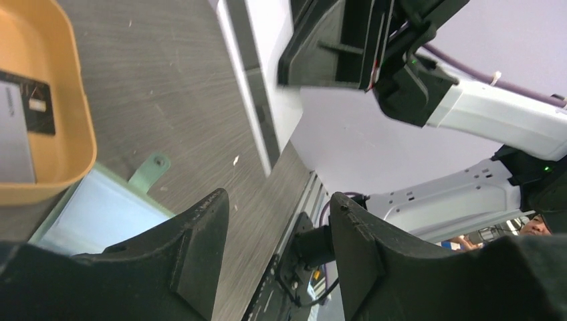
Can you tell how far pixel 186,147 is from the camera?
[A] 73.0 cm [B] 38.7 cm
B
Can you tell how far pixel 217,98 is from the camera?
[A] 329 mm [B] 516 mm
B
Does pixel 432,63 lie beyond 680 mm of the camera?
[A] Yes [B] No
B
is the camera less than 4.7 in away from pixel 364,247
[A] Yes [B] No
A
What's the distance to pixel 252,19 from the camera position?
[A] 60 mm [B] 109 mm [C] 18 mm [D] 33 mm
B
